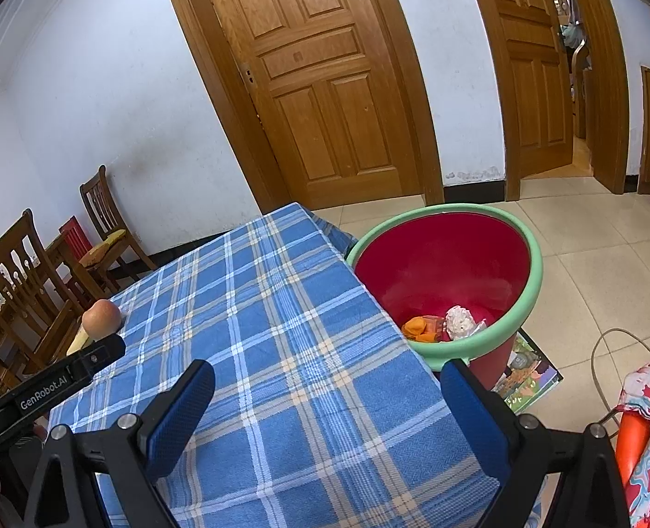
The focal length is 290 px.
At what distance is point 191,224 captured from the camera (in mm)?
1686

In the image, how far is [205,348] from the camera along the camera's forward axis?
0.291m

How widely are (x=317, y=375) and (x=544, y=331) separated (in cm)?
85.1

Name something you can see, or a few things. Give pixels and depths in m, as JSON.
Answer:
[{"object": "bin", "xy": [530, 247], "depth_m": 0.257}]

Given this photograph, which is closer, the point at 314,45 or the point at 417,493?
the point at 417,493

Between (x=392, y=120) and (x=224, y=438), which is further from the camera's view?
(x=392, y=120)

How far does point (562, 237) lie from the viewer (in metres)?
0.950

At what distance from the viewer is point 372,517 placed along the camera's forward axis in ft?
0.401

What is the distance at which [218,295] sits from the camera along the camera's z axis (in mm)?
369

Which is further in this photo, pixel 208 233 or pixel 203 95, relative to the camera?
pixel 208 233

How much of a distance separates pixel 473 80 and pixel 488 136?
285mm

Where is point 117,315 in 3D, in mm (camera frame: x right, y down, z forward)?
(-353, 81, 386)

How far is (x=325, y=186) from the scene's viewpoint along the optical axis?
1664 mm

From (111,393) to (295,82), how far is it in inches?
60.96

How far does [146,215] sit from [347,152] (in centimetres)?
139.1

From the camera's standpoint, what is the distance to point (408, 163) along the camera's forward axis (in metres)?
1.482

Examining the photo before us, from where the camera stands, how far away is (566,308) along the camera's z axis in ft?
2.310

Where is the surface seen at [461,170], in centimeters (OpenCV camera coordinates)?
(67.4, -47.4, 124.7)
